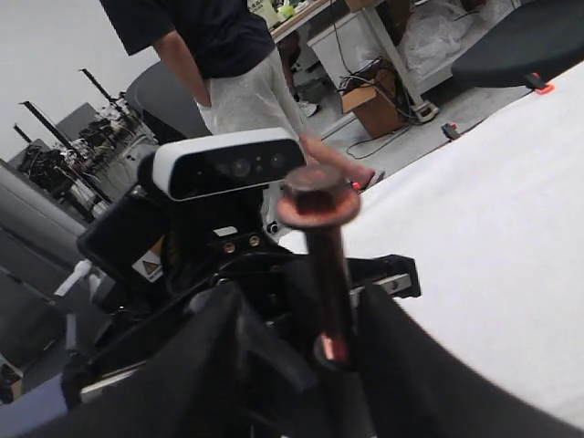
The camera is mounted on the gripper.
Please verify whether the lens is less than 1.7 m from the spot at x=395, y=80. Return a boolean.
False
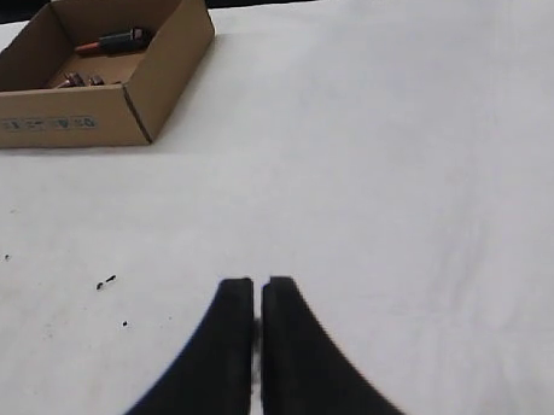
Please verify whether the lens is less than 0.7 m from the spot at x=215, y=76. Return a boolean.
True
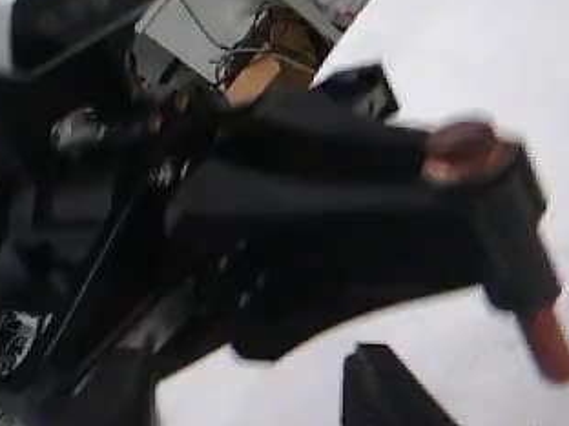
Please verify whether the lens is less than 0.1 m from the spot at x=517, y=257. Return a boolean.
False
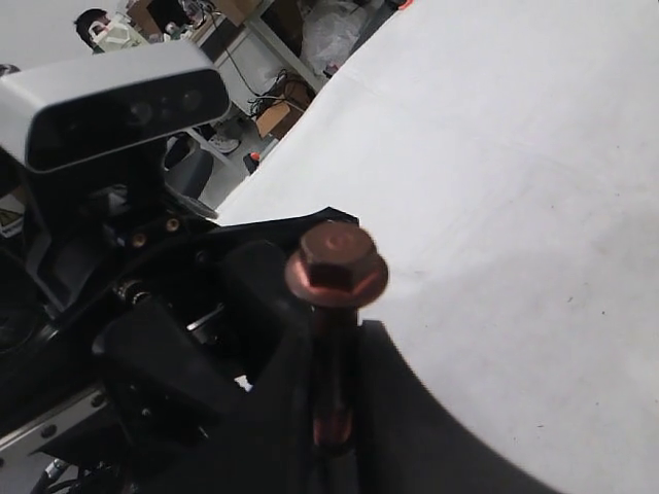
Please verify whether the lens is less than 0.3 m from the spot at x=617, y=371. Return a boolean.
True
